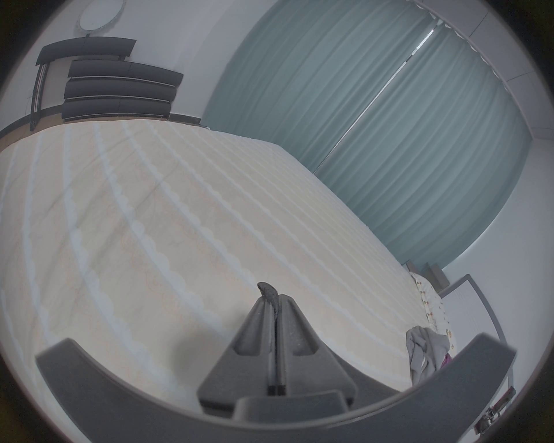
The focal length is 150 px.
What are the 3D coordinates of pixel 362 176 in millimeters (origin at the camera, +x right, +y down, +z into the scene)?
(740, -390, 1153)

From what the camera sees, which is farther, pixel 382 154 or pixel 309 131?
pixel 309 131

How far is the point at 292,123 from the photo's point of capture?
123.1 centimetres

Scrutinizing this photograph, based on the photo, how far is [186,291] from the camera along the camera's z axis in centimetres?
14.0

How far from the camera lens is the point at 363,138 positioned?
1.039m

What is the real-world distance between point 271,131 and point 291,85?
1.608 feet

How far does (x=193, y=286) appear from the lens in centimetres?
14.8

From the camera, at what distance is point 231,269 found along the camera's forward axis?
0.193m

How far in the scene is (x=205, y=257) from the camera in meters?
0.181

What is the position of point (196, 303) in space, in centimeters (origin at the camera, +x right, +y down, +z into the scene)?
(-8.7, 8.8, 13.7)

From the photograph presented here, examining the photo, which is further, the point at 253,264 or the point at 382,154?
the point at 382,154

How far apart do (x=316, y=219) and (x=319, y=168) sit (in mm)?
975

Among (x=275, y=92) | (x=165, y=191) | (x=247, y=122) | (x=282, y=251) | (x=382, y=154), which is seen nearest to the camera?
(x=165, y=191)

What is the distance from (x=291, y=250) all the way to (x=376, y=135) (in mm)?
1304

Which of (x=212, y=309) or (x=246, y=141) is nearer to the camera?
(x=212, y=309)

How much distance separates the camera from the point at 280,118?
49.52 inches

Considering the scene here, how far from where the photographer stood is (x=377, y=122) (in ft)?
3.086

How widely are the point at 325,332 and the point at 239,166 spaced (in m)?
0.448

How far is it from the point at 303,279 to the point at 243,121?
172.2 cm

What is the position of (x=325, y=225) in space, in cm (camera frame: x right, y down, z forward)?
(16.2, 1.2, 48.4)

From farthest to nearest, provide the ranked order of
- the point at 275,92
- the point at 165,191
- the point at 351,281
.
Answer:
the point at 275,92, the point at 351,281, the point at 165,191

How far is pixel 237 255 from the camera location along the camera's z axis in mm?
212

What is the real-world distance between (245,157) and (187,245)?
41.3 cm
